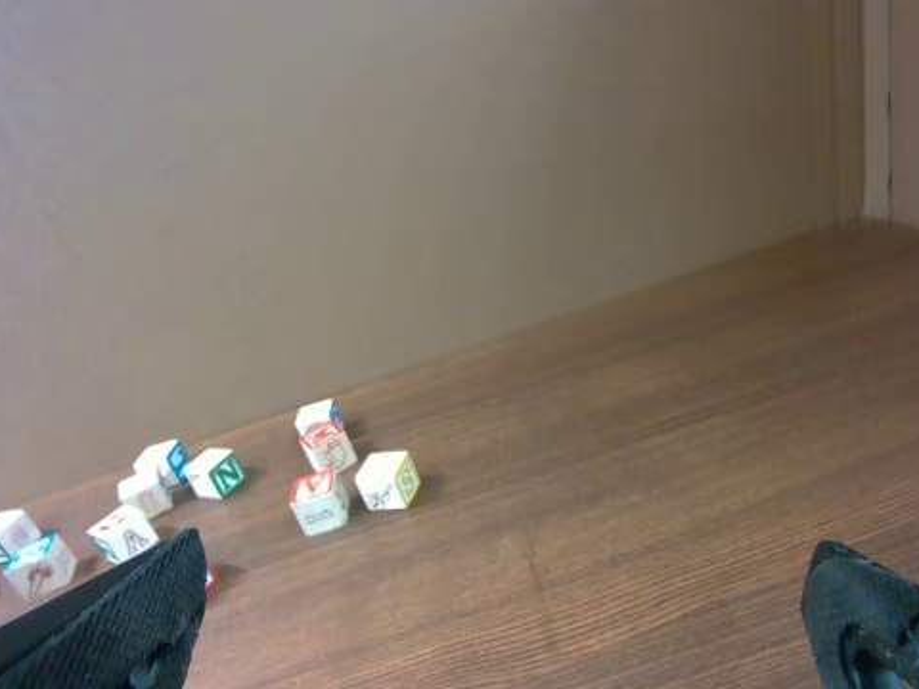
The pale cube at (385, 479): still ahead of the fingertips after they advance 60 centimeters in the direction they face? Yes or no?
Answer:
No.
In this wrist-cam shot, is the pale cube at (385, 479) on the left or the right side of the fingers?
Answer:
Left.
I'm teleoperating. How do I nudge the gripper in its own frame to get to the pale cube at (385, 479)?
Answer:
Left: 8.3 centimeters, down: 19.0 centimeters, forward: 27.5 centimeters.
